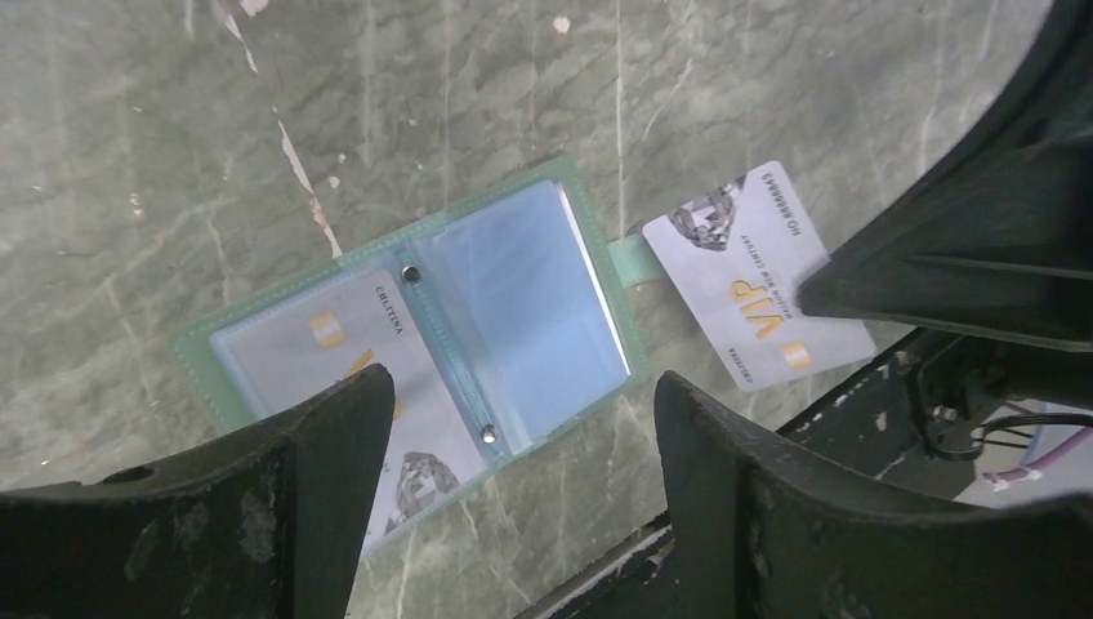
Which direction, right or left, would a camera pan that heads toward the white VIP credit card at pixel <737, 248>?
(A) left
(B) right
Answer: B
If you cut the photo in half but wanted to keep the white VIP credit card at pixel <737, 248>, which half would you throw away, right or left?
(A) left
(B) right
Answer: A
